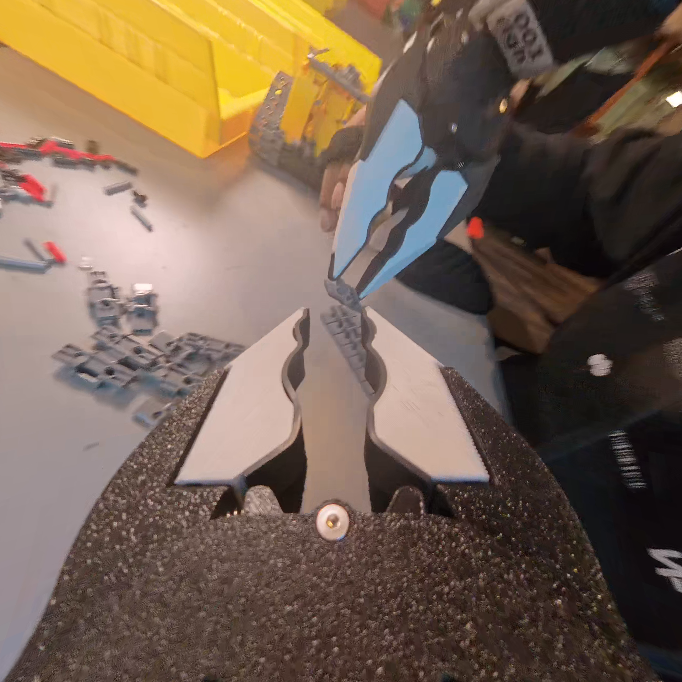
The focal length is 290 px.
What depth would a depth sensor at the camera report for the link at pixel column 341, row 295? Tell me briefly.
Looks like 0.181 m.
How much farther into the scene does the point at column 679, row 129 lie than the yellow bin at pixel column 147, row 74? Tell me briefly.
Roughly 3.279 m farther from the camera.
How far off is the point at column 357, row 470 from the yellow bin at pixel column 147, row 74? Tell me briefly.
About 0.374 m apart.
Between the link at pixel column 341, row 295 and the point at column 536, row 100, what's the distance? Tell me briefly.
I'd say 1.598 m.
